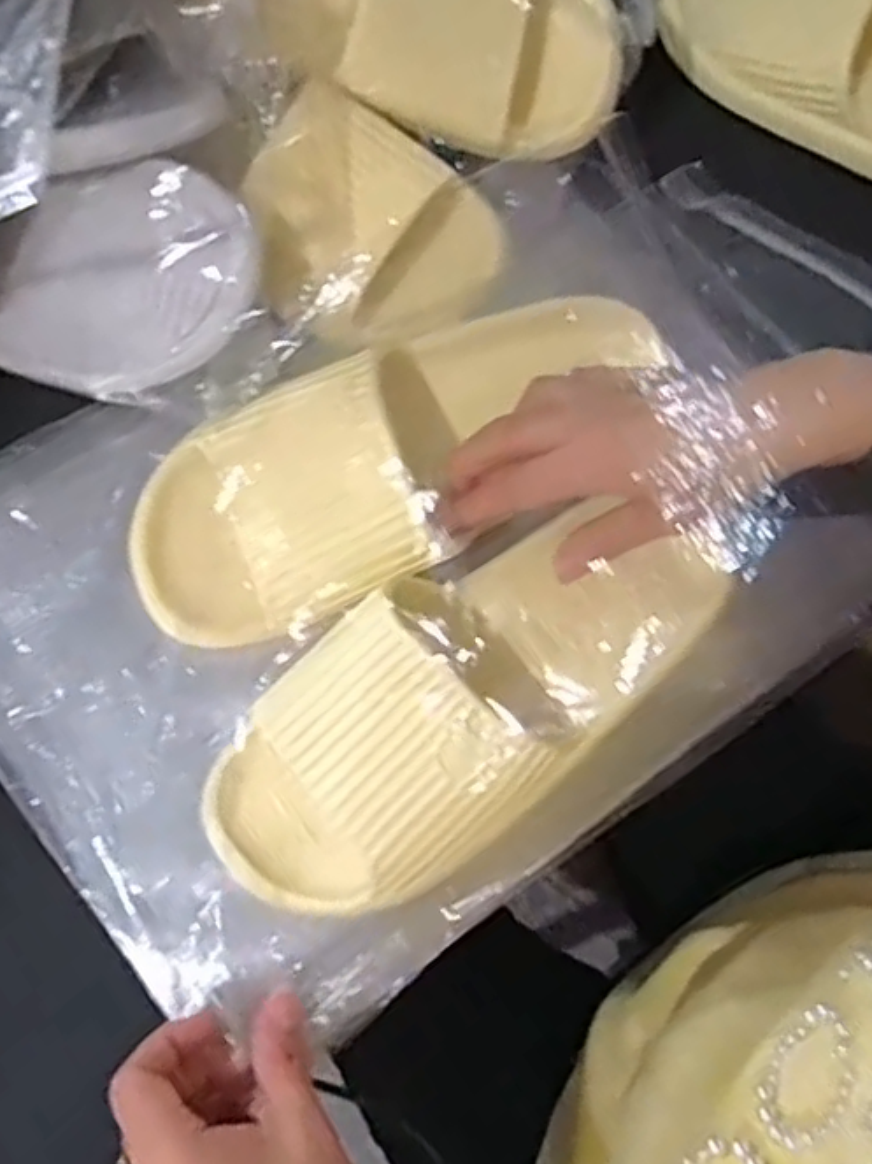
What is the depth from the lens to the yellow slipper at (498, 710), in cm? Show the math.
Opposite edges: (275, 907), (668, 537)
Real size across the line of sight ≈ 22.2 cm
Size in the image = √((668 - 275)² + (907 - 537)²) = 540 px
Focal length ≈ 980 px
Distance from the camera = focal length · real size / size in the image = 980 · 22.2 / 540 = 40.3 cm
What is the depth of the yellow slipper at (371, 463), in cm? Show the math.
Opposite edges: (138, 589), (651, 323)
Real size across the line of sight ≈ 26.3 cm
Size in the image = √((651 - 138)² + (589 - 323)²) = 578 px
Distance from the camera = focal length · real size / size in the image = 980 · 26.3 / 578 = 44.6 cm
